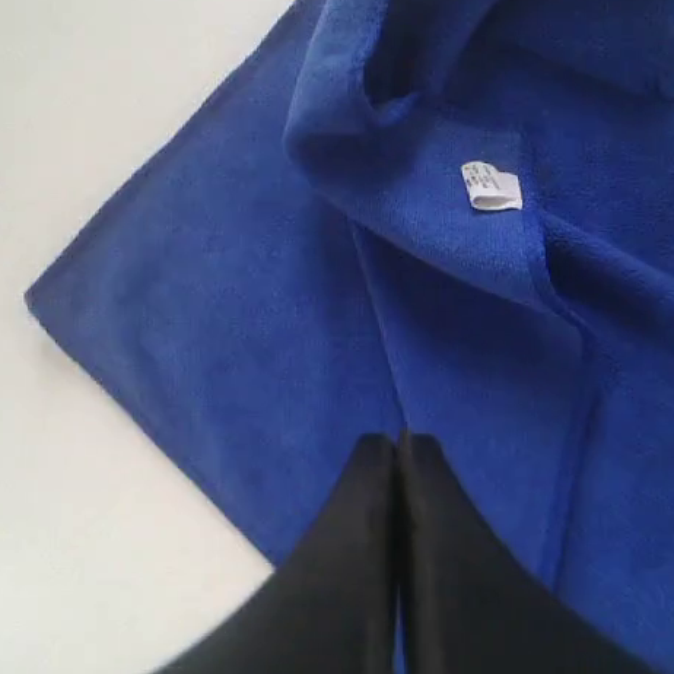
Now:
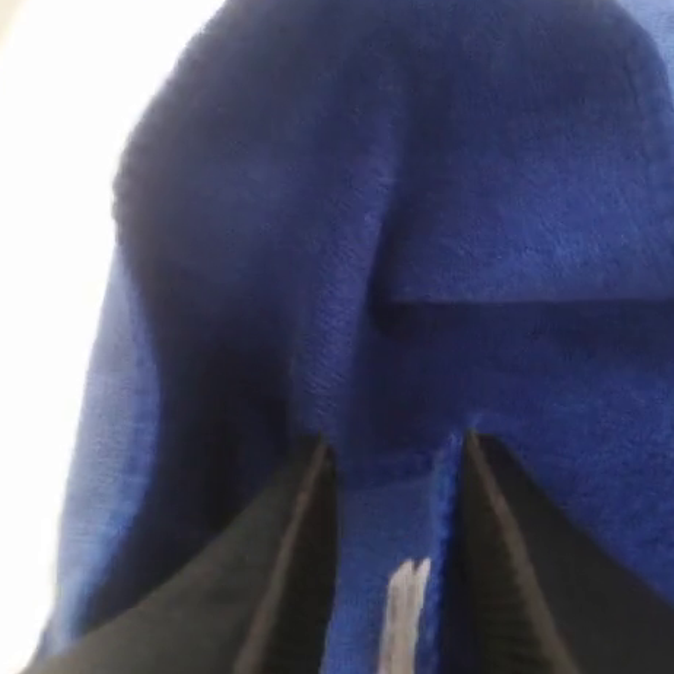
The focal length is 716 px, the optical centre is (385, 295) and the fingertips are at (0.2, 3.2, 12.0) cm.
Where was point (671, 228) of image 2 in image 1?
[651, 58]
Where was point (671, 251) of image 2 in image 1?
[645, 69]
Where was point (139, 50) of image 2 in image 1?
out of view
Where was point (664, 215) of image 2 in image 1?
[651, 50]
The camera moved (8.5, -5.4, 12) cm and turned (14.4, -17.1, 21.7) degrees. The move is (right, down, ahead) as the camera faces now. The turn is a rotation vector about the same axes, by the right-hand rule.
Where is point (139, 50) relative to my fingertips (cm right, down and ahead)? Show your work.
Match in image 1: out of view, so can't triangulate
Depth by eye: about 29.5 cm
Right of the camera: about -10.0 cm
Down from the camera: about -10.0 cm
Offset = (right, down, depth) - fingertips = (-10.0, -10.0, 29.5) - (0.2, 3.2, 12.0) = (-10.2, -13.2, 17.5) cm
Between the fingers? no
